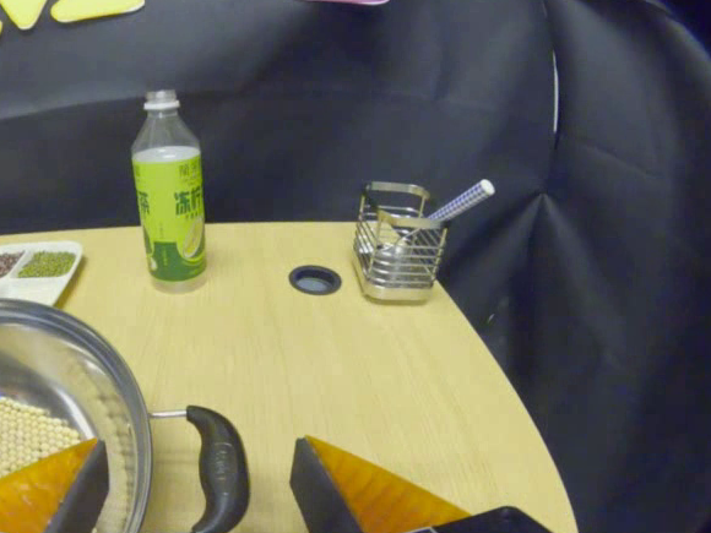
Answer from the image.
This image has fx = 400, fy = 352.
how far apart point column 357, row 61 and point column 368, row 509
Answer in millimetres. About 655 millimetres apart.
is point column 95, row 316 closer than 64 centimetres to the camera Yes
